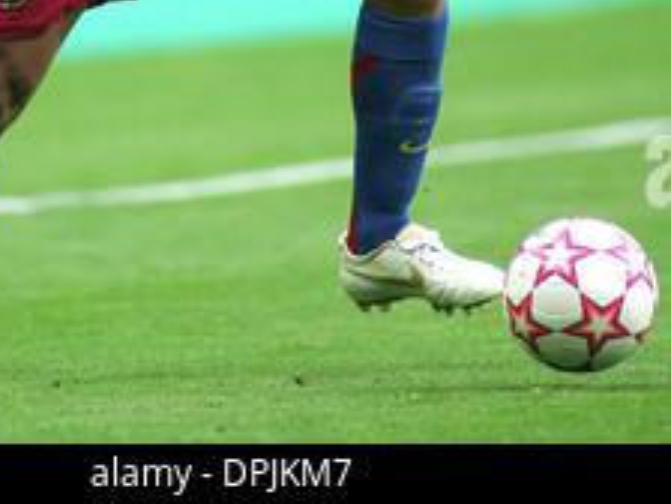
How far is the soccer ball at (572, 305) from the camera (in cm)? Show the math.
Opposite edges: (504, 295), (659, 295)
Physical size ≈ 30.2 cm
Apparent size = 659 - 504 = 155 px
Focal length ≈ 6170 px
Distance = focal length · physical size / apparent size = 6170 · 30.2 / 155 = 1202.2 cm
